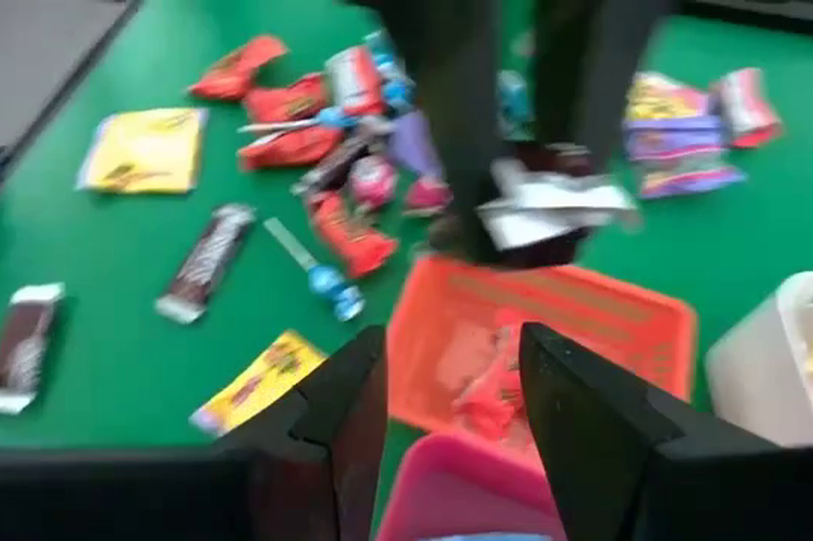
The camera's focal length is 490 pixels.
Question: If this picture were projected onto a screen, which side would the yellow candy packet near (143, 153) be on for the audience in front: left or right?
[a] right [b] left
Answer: [b]

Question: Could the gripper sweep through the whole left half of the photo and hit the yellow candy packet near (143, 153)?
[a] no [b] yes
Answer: [b]

